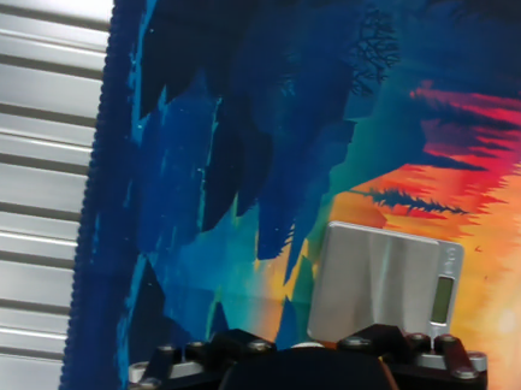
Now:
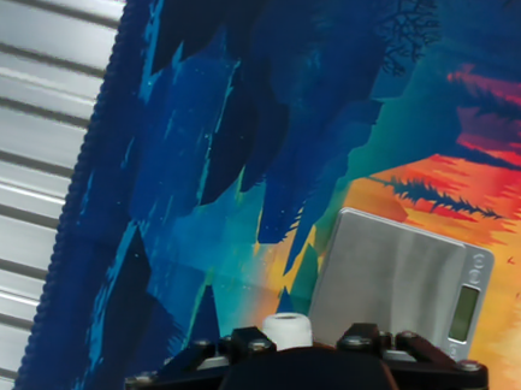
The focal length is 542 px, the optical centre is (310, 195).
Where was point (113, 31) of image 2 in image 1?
[98, 82]
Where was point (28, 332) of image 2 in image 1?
[59, 363]
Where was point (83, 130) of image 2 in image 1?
[83, 176]
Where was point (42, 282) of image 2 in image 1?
[66, 317]
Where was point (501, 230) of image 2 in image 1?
[467, 224]
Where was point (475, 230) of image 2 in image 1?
[446, 226]
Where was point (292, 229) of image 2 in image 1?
[287, 244]
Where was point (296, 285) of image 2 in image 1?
[296, 293]
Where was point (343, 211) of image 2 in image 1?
[331, 224]
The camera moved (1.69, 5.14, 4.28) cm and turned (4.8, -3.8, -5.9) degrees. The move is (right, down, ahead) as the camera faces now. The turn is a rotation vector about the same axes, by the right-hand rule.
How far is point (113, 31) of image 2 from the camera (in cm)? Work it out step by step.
In image 1: (98, 82)
Lens distortion: small
Corrected for the turn = (98, 82) rotated by (-4.8, 3.8, 5.9) degrees = (151, 112)
Parallax in y = 112 - 31 = 81 px
Pixels from centre = 112 - 195 = -83 px
Depth = (focal length · move down - pixels from centre · move ahead) / parallax = (542 · 5.14 - (-83) · 4.28) / 81 = (2785.88 - (-355.24)) / 81 = 3141.12 / 81 = 38.8 cm
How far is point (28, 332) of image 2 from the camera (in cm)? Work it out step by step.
In image 1: (59, 363)
Lens distortion: small
Corrected for the turn = (59, 363) rotated by (-4.8, 3.8, 5.9) degrees = (77, 383)
Parallax in y = 383 - 332 = 51 px
Pixels from centre = 383 - 195 = 188 px
Depth = (focal length · move down - pixels from centre · move ahead) / parallax = (542 · 5.14 - 188 · 4.28) / 51 = (2785.88 - 804.64) / 51 = 1981.24 / 51 = 38.8 cm
